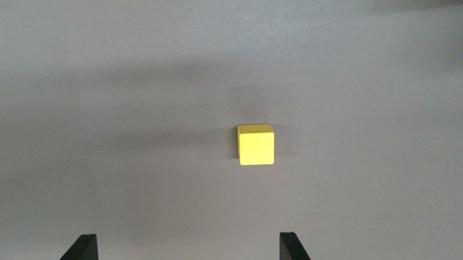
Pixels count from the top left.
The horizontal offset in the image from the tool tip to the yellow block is 8 centimetres right.
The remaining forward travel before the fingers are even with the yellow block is 29 centimetres.
